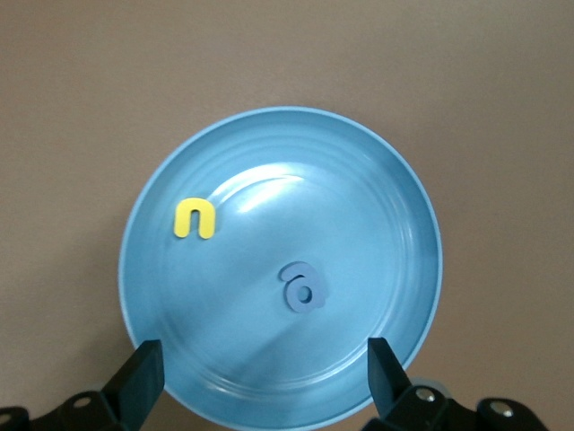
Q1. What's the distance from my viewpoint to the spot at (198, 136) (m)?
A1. 0.19 m

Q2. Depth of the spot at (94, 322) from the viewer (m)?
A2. 0.21 m

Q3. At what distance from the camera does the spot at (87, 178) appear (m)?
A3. 0.21 m

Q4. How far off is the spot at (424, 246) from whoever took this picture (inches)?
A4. 9 in

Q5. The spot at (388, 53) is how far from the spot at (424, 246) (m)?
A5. 0.14 m

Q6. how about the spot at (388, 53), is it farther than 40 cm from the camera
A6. nope

